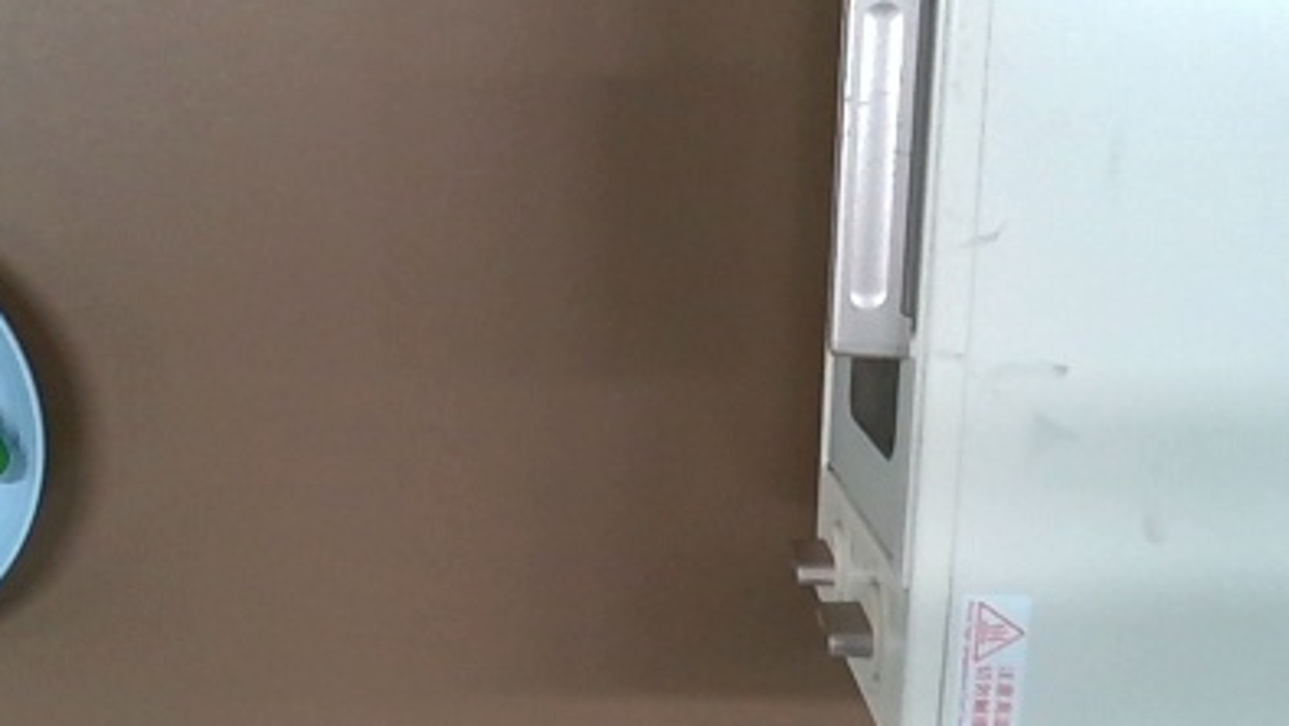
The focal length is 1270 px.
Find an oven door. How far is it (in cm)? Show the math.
Location: (888, 174)
Endpoints: (839, 137), (927, 142)
Size in pixels = sqrt((927 - 839)^2 + (142 - 137)^2) = 88 px
True size: about 2.8 cm
Depth = focal length * true size / size in pixels = 1270 * 2.8 / 88 = 40.4 cm
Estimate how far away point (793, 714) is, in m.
0.65
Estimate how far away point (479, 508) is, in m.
0.63
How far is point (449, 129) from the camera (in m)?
0.60
